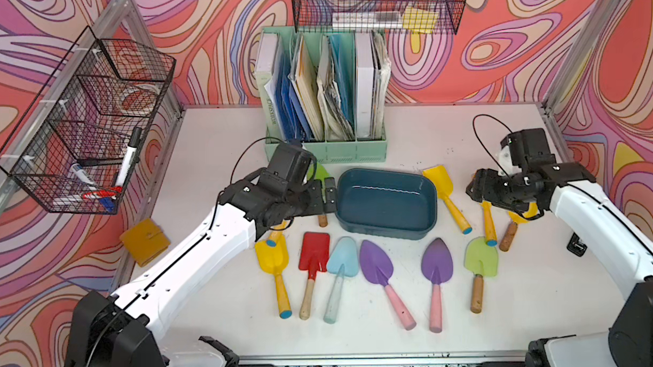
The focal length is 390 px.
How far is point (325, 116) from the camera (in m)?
1.030
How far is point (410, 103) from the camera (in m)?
1.271
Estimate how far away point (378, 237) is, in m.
0.942
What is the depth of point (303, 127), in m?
1.027
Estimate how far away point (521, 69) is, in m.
1.180
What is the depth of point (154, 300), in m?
0.431
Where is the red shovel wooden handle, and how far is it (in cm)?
(313, 247), 92.8 cm
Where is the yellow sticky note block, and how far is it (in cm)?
(146, 240), 94.0 cm
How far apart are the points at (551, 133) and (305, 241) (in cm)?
80.3
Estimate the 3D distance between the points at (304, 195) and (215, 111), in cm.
68.9
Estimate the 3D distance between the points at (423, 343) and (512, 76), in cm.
81.0
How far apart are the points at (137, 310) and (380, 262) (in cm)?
58.0
